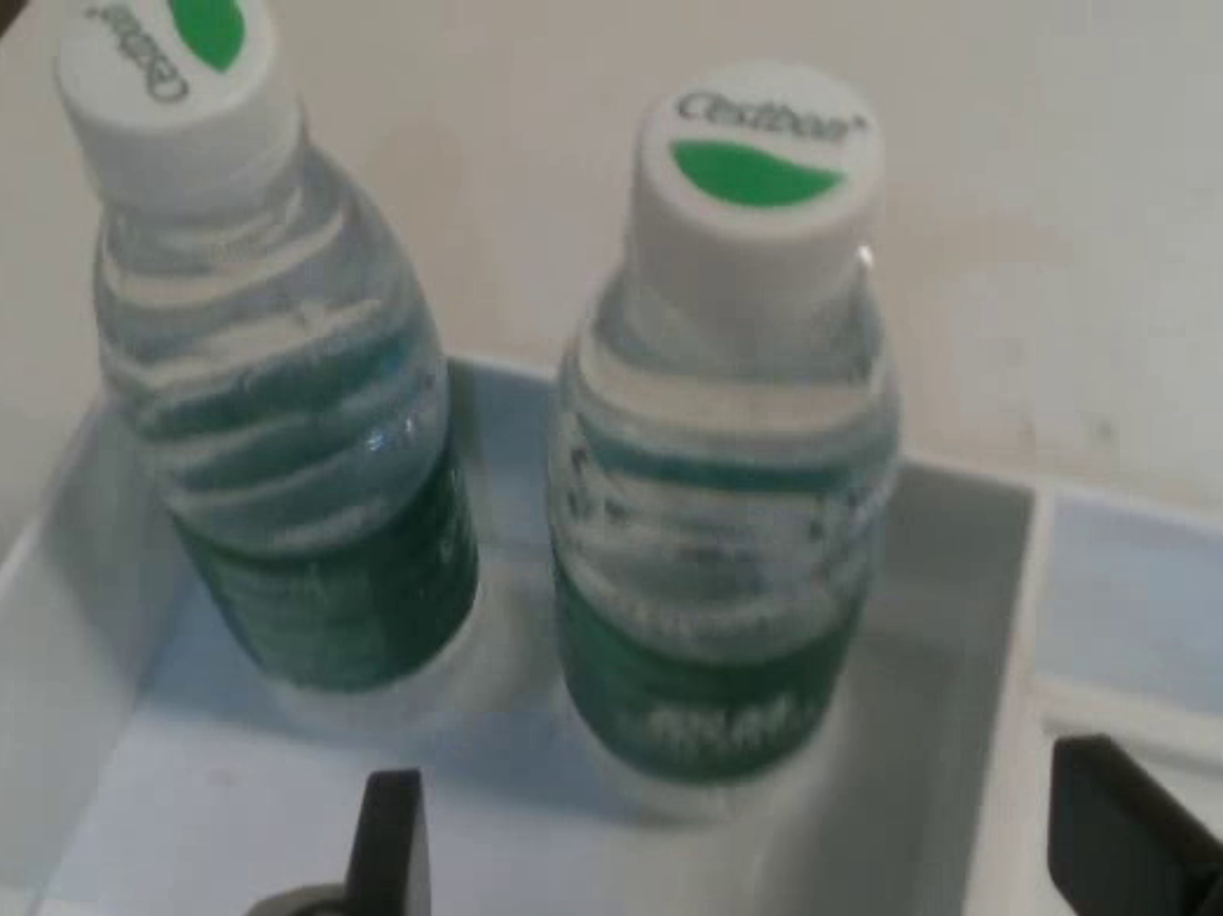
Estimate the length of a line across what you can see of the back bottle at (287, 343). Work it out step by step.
Actual size ≈ 5.9 cm
Edge pixels: (104, 375), (432, 319)
Size in pixels = √((432 - 104)² + (375 - 319)²) = 333 px
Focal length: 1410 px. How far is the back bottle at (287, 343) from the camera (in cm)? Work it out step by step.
Distance from the camera = focal length × actual size / size in pixels = 1410 × 5.9 / 333 = 25.0 cm
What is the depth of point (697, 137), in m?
0.188
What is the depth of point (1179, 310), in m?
0.393
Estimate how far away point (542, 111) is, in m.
0.450
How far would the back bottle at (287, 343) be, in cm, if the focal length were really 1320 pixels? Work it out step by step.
Distance from the camera = focal length × actual size / size in pixels = 1320 × 5.9 / 333 = 23.4 cm
